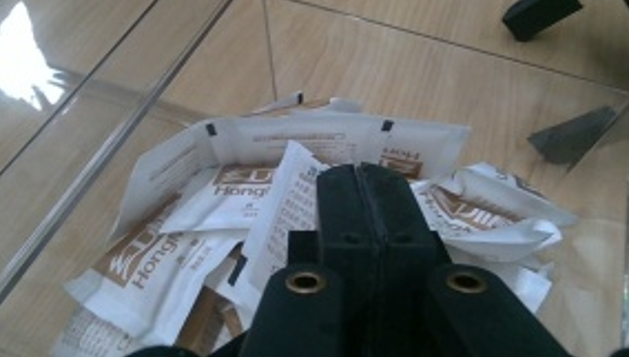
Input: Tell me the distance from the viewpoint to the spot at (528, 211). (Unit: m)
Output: 0.164 m.
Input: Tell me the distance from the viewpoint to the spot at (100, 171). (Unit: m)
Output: 0.124 m.
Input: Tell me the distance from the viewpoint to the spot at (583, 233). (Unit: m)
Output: 0.163 m.
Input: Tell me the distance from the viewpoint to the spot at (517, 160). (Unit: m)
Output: 0.241 m.
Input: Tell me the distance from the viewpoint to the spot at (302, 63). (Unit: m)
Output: 0.194 m.
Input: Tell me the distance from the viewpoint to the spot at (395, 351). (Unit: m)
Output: 0.082 m.
